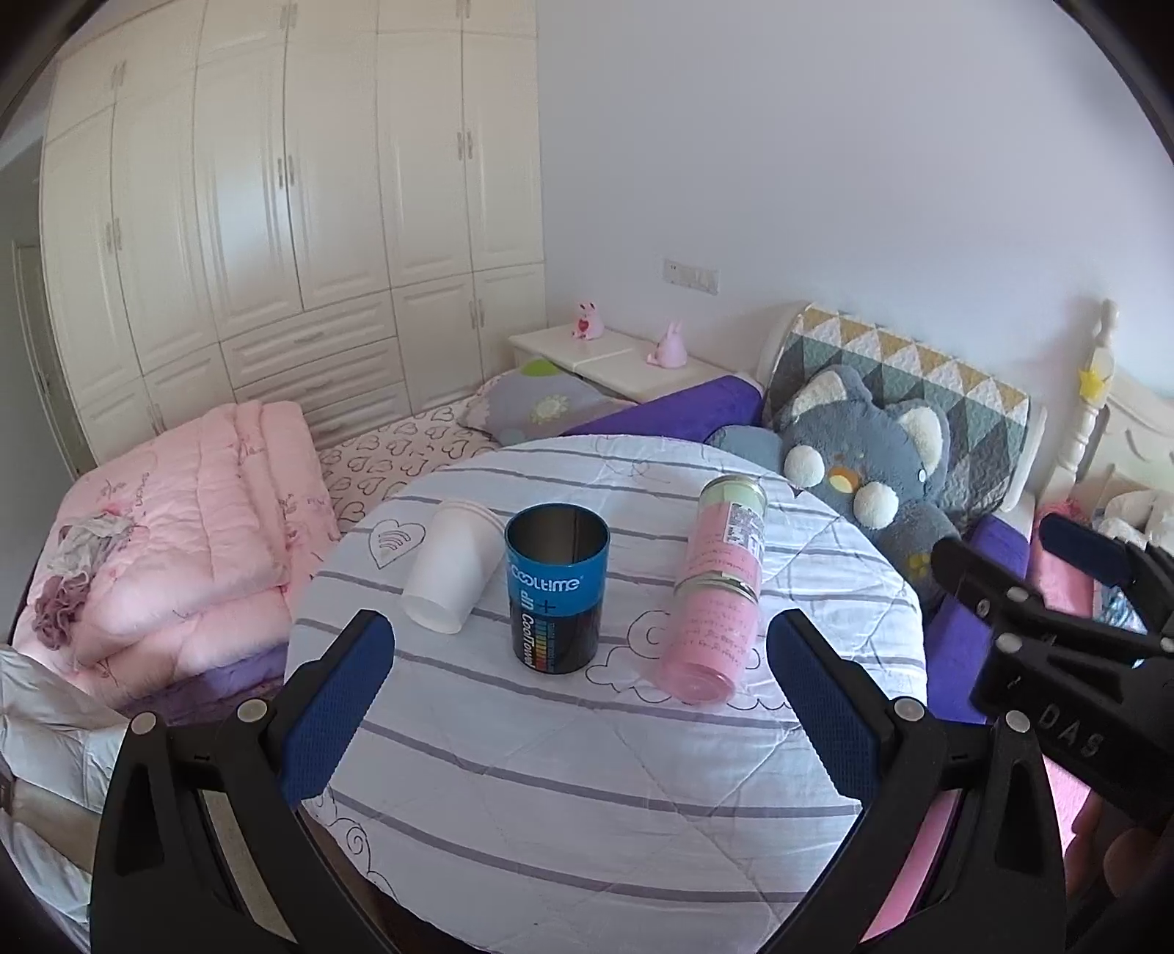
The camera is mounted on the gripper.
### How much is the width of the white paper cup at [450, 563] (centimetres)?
Around 6.0 cm across.

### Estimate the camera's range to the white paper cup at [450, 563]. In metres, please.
It's about 0.326 m away.

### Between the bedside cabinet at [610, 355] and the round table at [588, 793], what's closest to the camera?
The round table.

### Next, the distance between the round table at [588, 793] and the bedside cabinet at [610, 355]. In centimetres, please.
Close to 150.5 cm.

